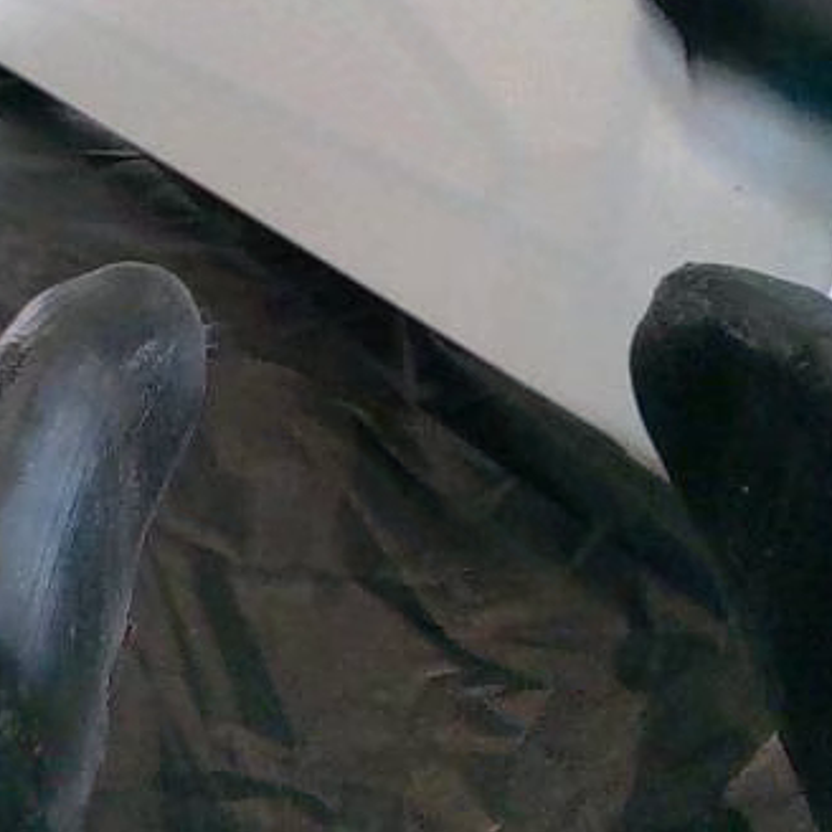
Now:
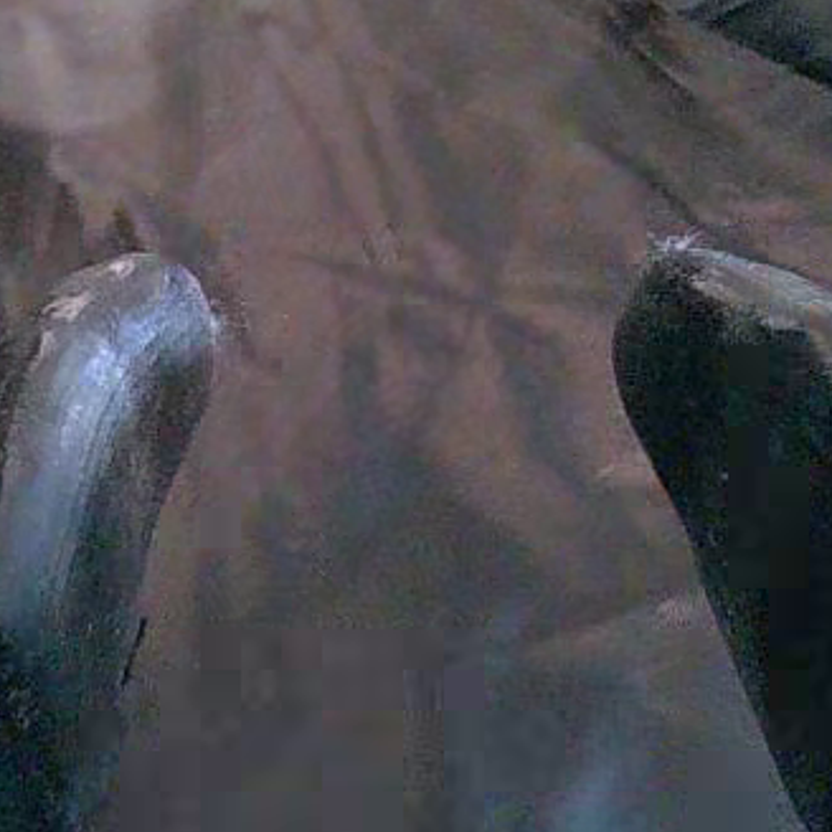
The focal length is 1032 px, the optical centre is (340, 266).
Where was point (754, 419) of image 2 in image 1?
on the gripper
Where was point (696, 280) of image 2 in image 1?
on the gripper
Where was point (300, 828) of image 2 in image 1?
out of view
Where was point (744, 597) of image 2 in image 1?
on the gripper
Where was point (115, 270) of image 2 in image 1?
on the gripper
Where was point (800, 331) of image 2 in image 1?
on the gripper
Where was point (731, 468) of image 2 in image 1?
on the gripper
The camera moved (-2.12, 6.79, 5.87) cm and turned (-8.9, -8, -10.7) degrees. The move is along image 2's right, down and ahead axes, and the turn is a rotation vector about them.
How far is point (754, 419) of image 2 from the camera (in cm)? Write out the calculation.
Match in image 1: it moves with the camera, so can't triangulate
Estimated depth ≈ 7.7 cm
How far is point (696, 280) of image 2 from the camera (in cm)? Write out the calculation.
Match in image 1: it moves with the camera, so can't triangulate
Estimated depth ≈ 8.9 cm
